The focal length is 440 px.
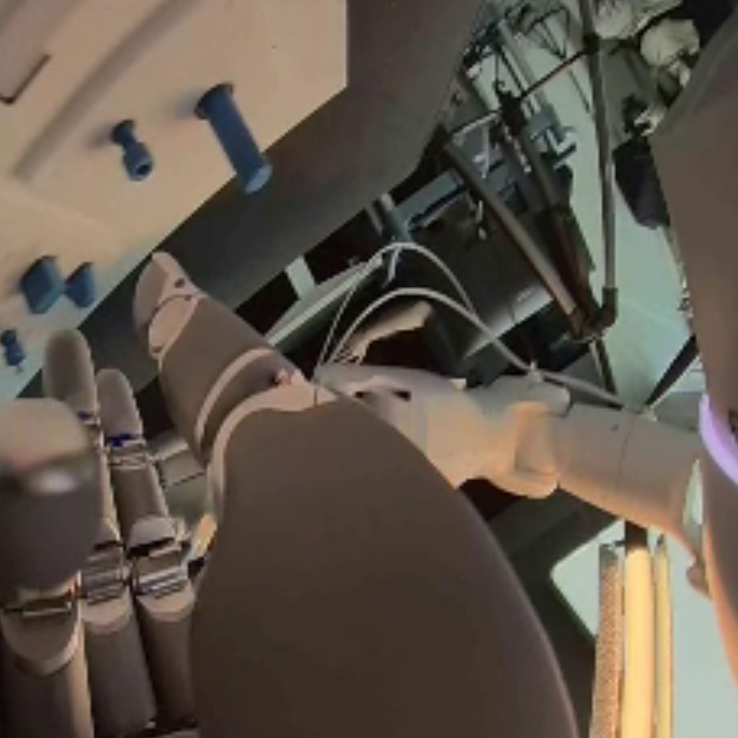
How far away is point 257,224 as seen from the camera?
1.435ft

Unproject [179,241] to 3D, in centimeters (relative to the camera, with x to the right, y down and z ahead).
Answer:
(-14.7, -8.7, 32.5)

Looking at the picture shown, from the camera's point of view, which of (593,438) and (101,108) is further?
(593,438)

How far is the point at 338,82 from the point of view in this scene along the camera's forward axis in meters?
0.289

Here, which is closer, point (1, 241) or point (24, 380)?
point (1, 241)

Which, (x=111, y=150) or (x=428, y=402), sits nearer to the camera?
(x=111, y=150)

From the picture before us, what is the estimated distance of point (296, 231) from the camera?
561mm

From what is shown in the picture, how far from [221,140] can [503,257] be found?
156.1 cm

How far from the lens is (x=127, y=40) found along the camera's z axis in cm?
13.1

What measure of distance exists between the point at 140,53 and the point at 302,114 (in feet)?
0.543

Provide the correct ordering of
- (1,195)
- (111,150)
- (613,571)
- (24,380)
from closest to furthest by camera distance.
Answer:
(1,195) → (111,150) → (24,380) → (613,571)

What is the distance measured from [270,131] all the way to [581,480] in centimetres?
44.3

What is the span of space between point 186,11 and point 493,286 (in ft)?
5.258

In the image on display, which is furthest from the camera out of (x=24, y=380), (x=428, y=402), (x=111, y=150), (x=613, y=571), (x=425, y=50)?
(x=613, y=571)

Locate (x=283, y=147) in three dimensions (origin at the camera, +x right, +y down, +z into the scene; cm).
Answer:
(-5.9, -13.9, 32.4)

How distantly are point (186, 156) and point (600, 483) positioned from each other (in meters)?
0.485

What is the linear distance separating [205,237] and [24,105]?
25.0cm

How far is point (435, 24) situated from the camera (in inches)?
12.02

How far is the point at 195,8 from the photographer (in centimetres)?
13.9

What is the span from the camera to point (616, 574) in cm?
61.2

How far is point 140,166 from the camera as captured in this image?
0.165 meters

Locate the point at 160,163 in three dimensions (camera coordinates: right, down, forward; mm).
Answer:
(-104, -92, 207)

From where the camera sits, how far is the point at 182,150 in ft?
0.702
